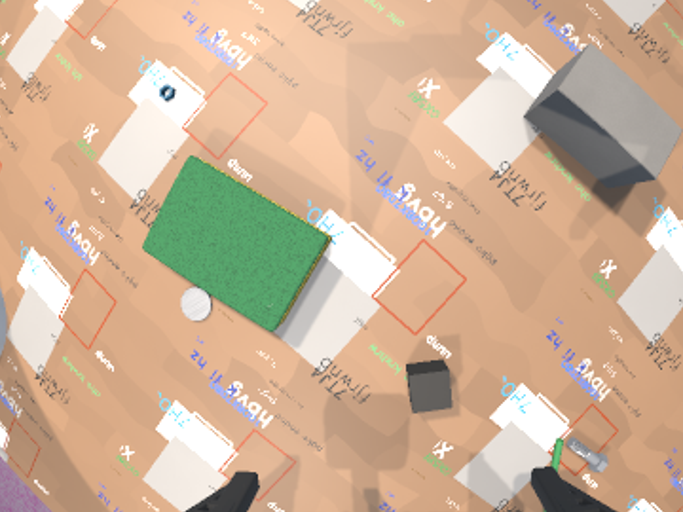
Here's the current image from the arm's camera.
### how far forward along the approach axis is the coin relative to the finger tips
Answer in centimetres. Round it. Number only.
11

### how far forward along the approach axis is the sponge at pixel (236, 243) relative to the finger tips
Answer in centimetres. Round it. Number only.
9

### how far forward along the approach axis is the block at pixel (604, 120) relative to the finger tips
Answer in centimetres. Round it. Number only.
7

